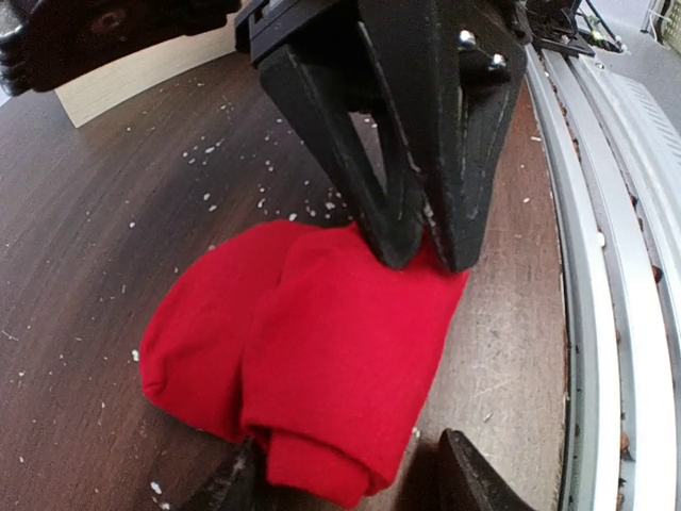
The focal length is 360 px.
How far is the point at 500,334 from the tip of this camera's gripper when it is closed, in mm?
63

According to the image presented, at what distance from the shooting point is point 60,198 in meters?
0.175

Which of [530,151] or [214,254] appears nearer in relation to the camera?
[214,254]

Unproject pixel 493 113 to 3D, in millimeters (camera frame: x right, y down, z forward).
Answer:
(44, -47, 98)

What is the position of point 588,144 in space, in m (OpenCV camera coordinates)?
(0.148, -0.075, 0.180)

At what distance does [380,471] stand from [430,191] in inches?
2.58

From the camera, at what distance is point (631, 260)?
0.427ft

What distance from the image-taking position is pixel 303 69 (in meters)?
0.090

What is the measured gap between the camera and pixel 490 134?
98 mm

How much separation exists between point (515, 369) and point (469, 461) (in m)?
0.047

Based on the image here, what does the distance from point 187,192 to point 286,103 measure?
9.2 cm

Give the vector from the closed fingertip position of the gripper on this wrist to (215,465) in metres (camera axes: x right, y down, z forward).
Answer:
(-0.043, 0.011, 0.001)

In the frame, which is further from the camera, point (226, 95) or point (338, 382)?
point (226, 95)

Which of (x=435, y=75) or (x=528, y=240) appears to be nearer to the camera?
(x=435, y=75)

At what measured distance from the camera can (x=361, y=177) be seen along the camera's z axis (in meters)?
0.102

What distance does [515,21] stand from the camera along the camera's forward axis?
8.4 centimetres

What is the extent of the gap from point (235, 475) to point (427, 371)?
5.2 centimetres

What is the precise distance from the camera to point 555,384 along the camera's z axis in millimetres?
104

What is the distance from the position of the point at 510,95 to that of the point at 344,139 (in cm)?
5.5

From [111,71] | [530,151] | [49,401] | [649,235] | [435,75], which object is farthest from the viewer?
[111,71]

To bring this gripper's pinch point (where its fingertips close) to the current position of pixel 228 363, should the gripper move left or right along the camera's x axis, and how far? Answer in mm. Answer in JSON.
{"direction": "left", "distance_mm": 38}

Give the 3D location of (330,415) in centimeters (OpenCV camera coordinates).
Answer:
(-0.4, 3.0, 6.7)

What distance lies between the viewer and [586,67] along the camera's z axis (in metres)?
0.246

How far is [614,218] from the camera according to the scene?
14.4cm

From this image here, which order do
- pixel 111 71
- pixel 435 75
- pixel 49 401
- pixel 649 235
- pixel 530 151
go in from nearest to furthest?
pixel 435 75 → pixel 49 401 → pixel 649 235 → pixel 530 151 → pixel 111 71

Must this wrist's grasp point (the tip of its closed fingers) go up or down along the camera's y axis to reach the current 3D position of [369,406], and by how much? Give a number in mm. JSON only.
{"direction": "up", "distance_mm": 23}

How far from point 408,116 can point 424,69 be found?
0.040ft
